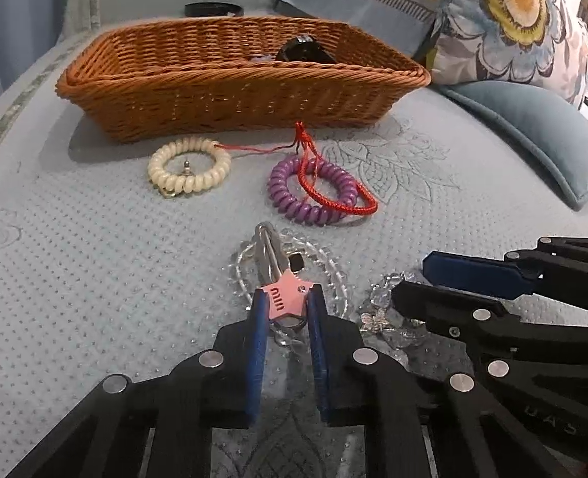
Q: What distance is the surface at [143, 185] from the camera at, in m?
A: approximately 0.180 meters
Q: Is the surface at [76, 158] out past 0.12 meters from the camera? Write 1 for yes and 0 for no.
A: 1
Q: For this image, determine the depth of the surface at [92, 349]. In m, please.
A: approximately 0.110 meters
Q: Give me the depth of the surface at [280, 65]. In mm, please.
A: approximately 179 millimeters
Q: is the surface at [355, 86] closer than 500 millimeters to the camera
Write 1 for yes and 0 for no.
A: 1
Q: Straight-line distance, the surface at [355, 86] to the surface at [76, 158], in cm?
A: approximately 21.8 centimeters
